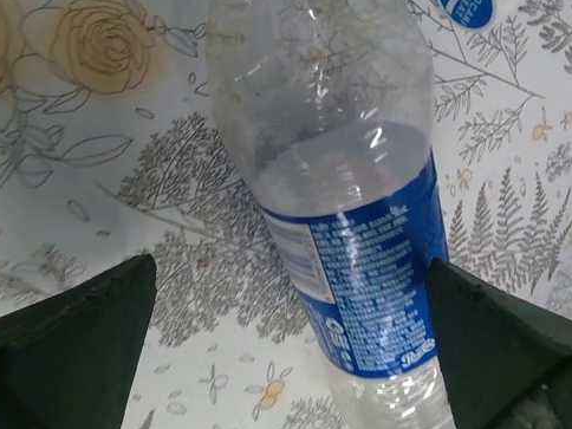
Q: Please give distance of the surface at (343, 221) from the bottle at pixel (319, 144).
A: 0.023 metres
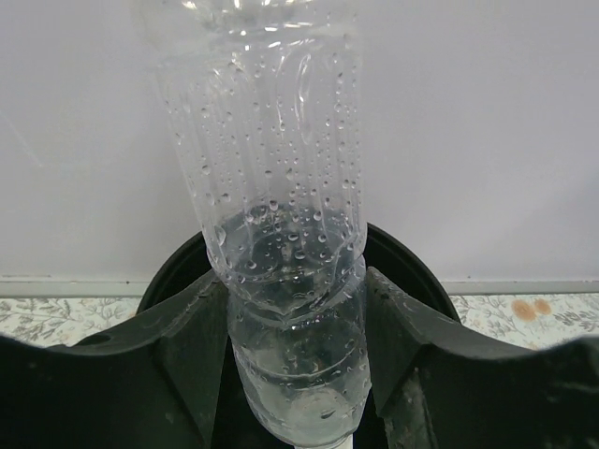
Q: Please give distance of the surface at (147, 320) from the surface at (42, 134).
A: 0.340 metres
